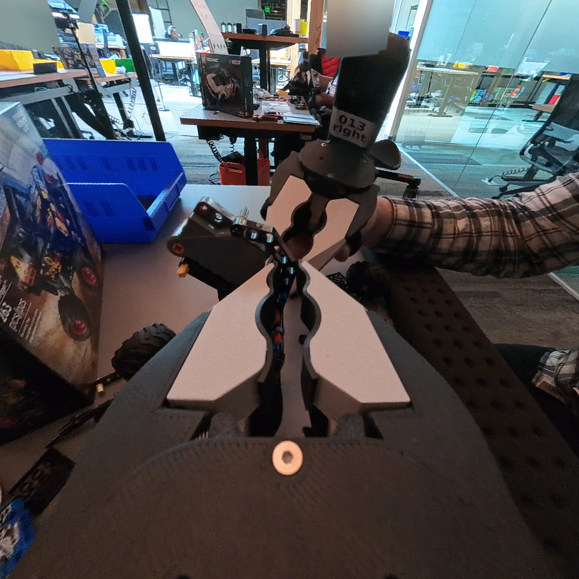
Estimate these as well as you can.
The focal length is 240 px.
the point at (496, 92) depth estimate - 2.61 m
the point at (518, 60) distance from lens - 1.88 m
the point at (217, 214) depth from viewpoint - 0.13 m
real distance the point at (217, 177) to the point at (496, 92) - 3.12 m
